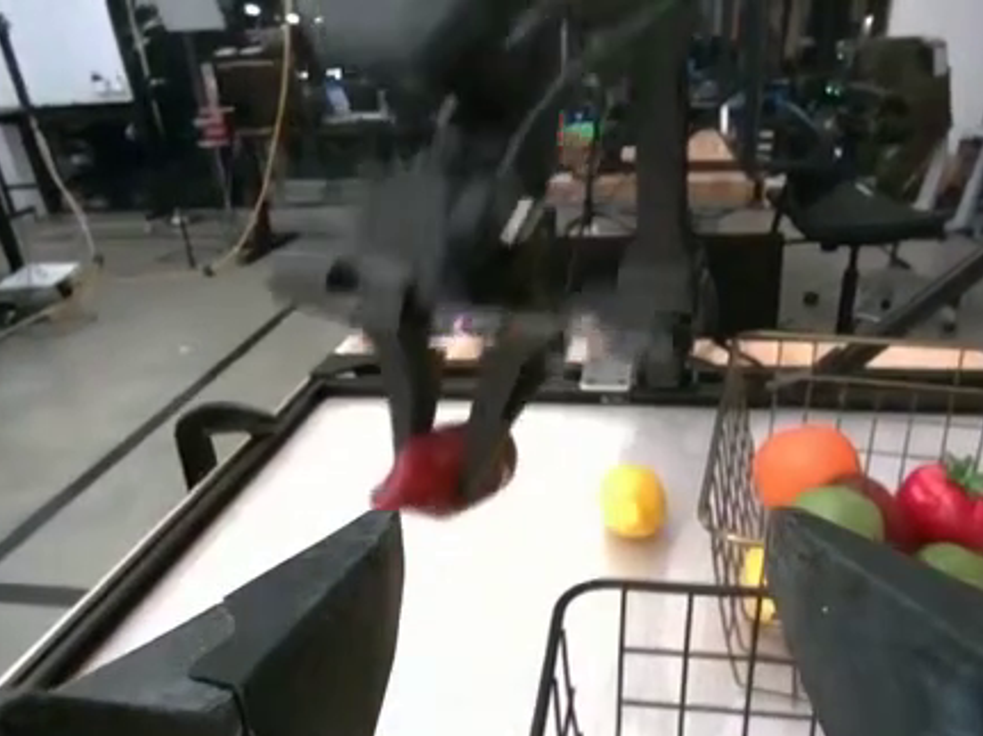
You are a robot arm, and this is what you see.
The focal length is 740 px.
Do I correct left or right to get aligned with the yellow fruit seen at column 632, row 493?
right
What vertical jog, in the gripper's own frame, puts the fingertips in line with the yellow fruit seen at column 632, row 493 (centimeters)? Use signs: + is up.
-18.2
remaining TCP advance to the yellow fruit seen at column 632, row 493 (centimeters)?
39.4
